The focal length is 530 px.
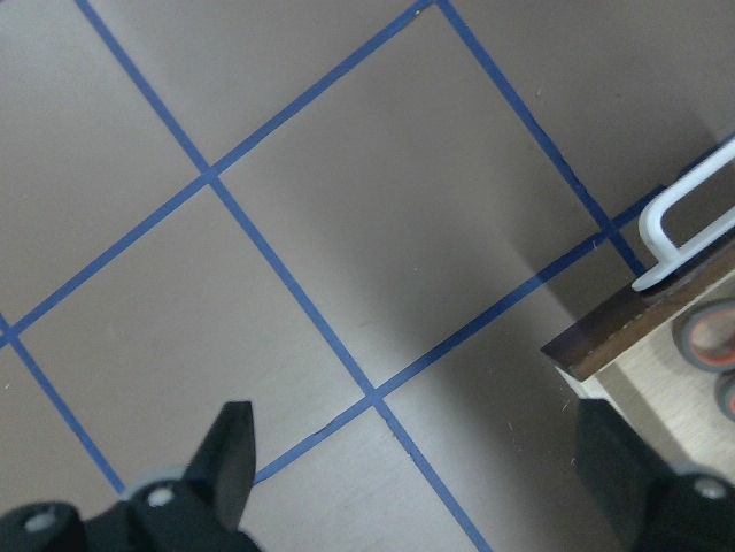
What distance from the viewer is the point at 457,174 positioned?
45.3 cm

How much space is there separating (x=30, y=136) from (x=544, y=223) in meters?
0.474

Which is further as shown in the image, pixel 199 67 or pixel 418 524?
pixel 199 67

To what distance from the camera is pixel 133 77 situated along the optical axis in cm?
48.3

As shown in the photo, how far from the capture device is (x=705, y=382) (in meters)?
0.399

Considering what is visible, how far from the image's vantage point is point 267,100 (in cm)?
47.1

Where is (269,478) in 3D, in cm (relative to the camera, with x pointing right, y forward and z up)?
(-8.9, 46.0, -17.7)

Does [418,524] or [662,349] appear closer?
[662,349]

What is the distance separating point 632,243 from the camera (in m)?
0.437

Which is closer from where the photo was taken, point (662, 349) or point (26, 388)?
point (662, 349)

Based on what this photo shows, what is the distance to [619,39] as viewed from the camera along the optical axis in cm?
44.4

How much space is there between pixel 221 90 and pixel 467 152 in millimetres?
226

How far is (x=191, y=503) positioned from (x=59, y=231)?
48.0 centimetres

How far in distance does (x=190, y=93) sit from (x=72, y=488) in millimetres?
371

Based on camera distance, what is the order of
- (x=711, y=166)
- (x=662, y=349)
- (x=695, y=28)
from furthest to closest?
(x=695, y=28) > (x=662, y=349) > (x=711, y=166)

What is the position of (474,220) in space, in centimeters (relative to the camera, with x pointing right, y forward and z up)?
(8.7, 45.0, 4.6)

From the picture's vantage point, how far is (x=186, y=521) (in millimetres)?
88

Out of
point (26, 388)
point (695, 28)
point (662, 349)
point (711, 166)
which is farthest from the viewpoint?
point (26, 388)

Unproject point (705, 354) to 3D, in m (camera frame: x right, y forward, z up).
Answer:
(0.246, 0.391, -0.059)

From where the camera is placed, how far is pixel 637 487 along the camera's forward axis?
10.2 centimetres

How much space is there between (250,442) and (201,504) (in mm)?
41

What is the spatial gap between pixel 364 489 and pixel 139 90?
40.6cm

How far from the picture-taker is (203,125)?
476 mm
